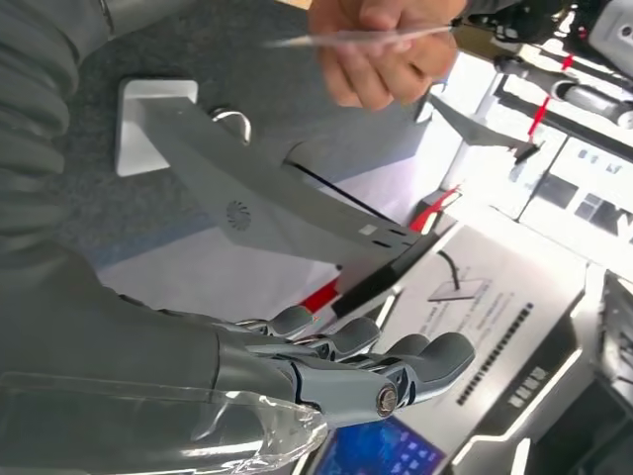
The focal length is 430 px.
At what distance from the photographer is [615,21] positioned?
1460 millimetres

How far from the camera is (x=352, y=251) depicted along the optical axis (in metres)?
1.09

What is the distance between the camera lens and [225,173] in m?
1.26

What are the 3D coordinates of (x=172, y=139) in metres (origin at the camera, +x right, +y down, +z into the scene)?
(-0.436, -0.300, 1.331)

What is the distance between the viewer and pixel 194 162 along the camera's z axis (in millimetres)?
1307

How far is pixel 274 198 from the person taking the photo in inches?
47.80

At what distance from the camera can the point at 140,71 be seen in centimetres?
129.6

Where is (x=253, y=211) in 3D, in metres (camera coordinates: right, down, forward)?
(-0.178, -0.075, 1.247)

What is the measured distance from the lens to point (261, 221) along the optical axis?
1.24m

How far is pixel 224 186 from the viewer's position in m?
1.27

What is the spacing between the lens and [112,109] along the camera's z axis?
1293 mm

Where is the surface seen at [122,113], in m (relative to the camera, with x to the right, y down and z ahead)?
(-0.574, -0.368, 1.301)
